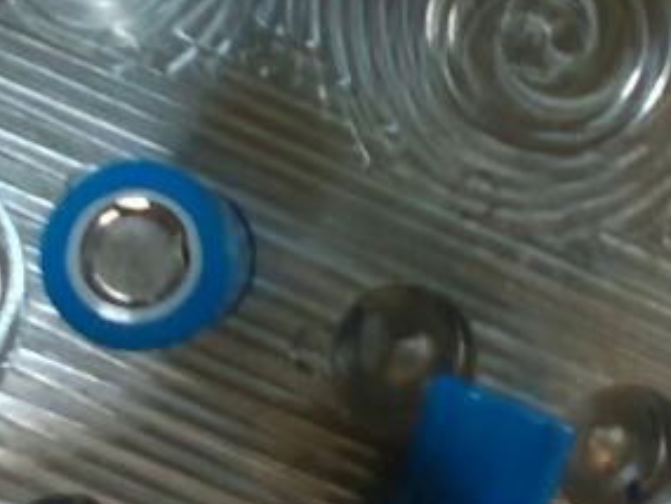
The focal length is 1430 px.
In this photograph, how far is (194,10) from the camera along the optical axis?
18.0 cm

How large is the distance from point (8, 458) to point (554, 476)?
0.067m

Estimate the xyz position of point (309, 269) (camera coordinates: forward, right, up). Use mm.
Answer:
(181, -3, -2)

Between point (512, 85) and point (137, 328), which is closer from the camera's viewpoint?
point (137, 328)

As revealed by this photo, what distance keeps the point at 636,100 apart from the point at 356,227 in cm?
3.9

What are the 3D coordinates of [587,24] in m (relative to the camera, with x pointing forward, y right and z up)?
(0.182, 0.032, 0.029)

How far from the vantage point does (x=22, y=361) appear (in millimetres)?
180

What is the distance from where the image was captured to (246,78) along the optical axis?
0.592 ft

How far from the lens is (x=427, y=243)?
181 millimetres

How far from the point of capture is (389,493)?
0.592 feet

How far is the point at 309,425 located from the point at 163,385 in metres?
0.019

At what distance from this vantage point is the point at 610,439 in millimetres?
181

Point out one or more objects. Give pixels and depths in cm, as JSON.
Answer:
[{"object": "fixture", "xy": [540, 20], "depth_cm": 18.2}]

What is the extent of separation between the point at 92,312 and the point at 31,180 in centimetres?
5.1

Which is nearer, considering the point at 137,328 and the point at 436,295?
the point at 137,328

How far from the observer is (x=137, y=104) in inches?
7.09

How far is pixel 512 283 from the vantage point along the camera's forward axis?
181 millimetres
